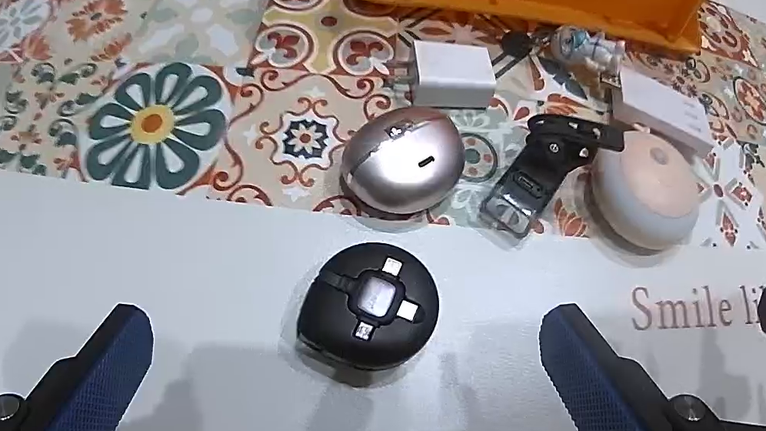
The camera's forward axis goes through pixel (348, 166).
**Give me the signed offset of the white charger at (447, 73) from the camera along each of the axes x right, y down, z forward, in inches.**
2.3, -2.2, 10.1

**Where would the black round gadget be in the camera's coordinate system (x right, y down, z forward)? Give x, y, z in inches.**
0.4, 2.1, 7.3

